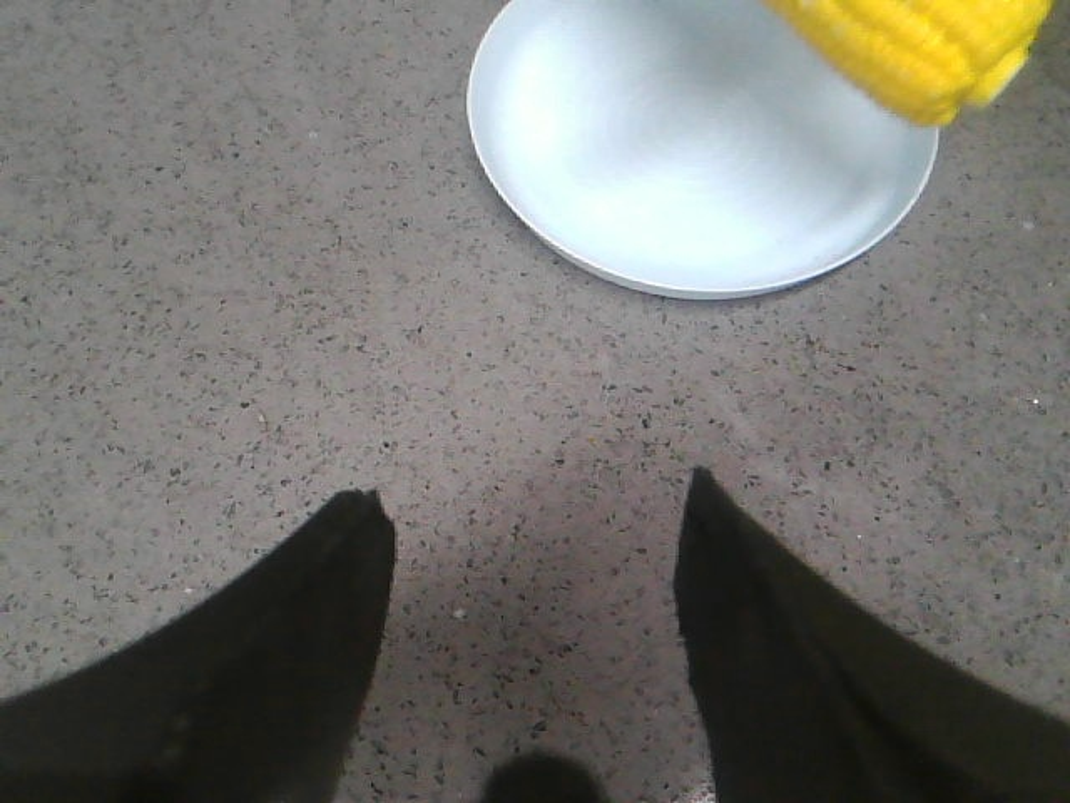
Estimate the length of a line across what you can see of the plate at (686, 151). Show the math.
Real size ~ 17.6 cm
Opposite edges: (475, 148), (935, 148)
Size in the image = 935 - 475 = 460 px
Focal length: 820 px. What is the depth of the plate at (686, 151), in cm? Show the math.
Depth = focal length * real size / size in the image = 820 * 17.6 / 460 = 31.4 cm
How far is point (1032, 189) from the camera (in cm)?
32.6
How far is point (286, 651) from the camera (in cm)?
8.6
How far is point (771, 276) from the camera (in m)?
0.30
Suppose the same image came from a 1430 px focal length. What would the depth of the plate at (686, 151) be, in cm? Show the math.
Depth = focal length * real size / size in the image = 1430 * 17.6 / 460 = 54.7 cm
